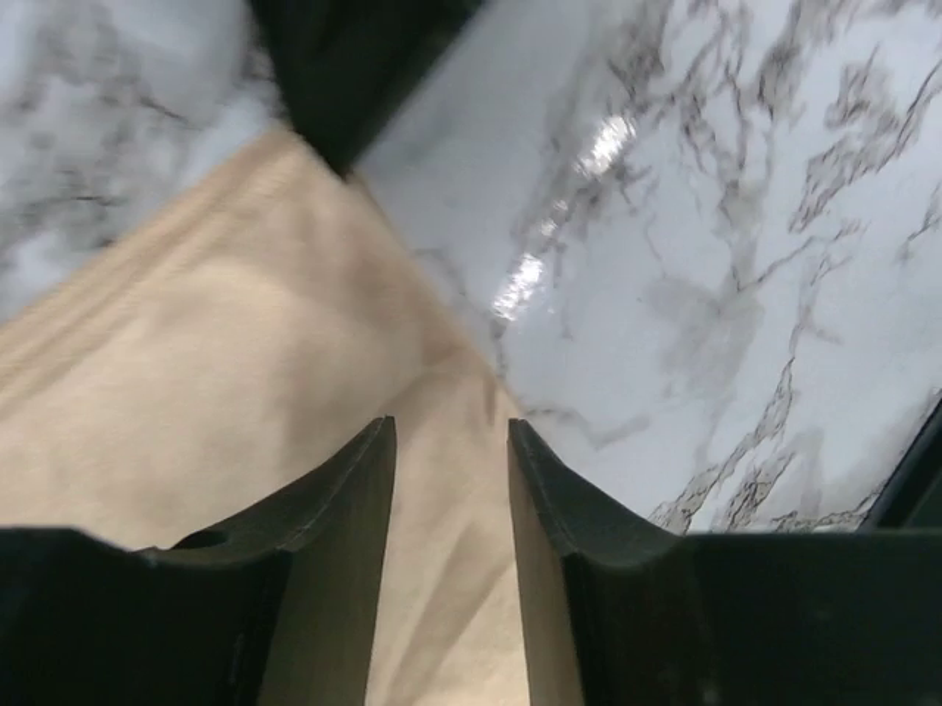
how far ahead along the gripper direction is the cloth @ (217, 352)
A rough figure will do.
~3 cm

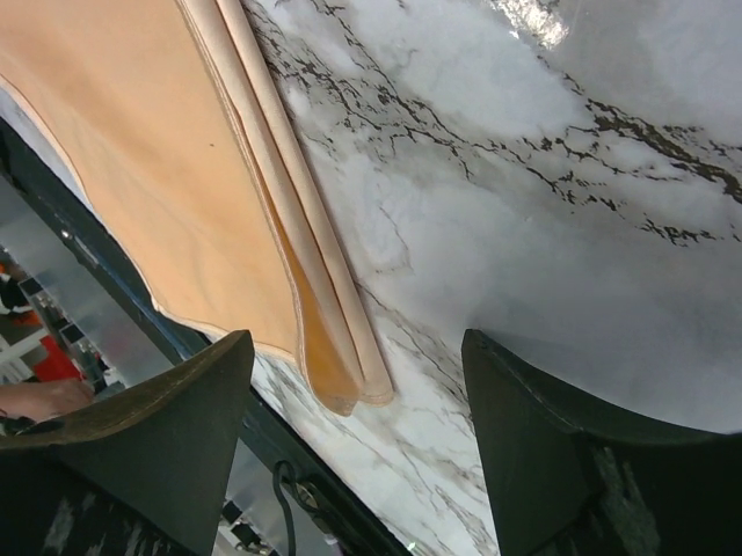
how far ahead along the gripper direction is the cloth @ (153, 97)
A rough figure will do.
~10 cm

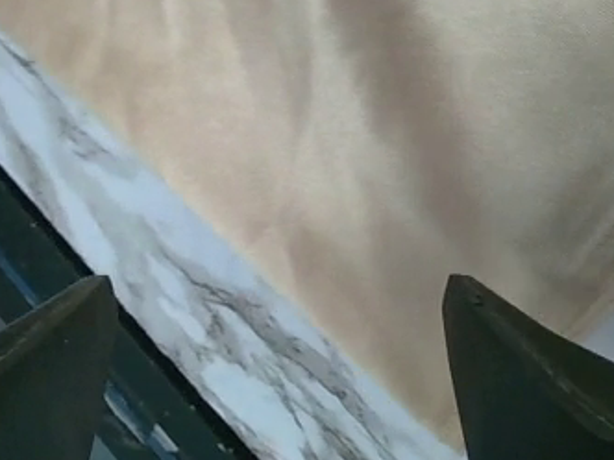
how far ahead along the gripper direction is the cloth @ (431, 13)
A rough figure will do.
~4 cm

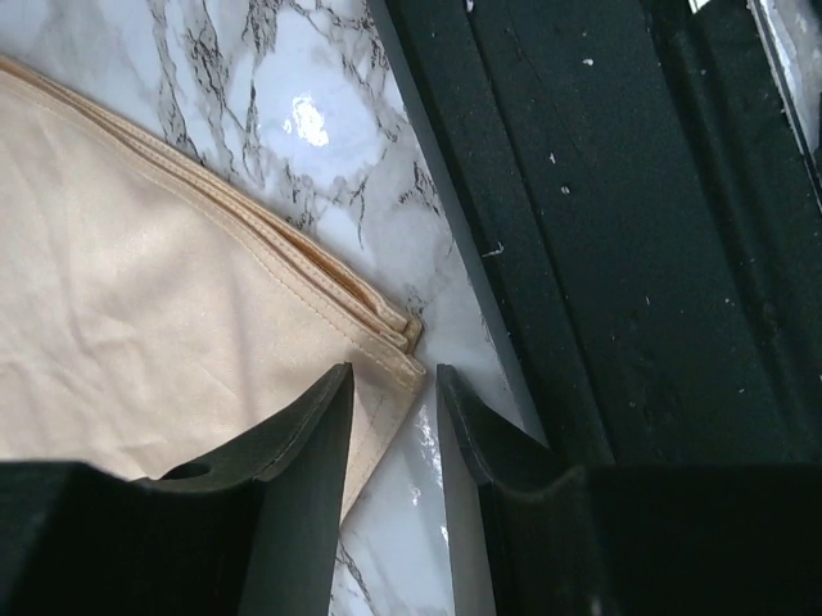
how far ahead along the gripper direction is the cloth @ (170, 313)
A rough figure will do.
~5 cm

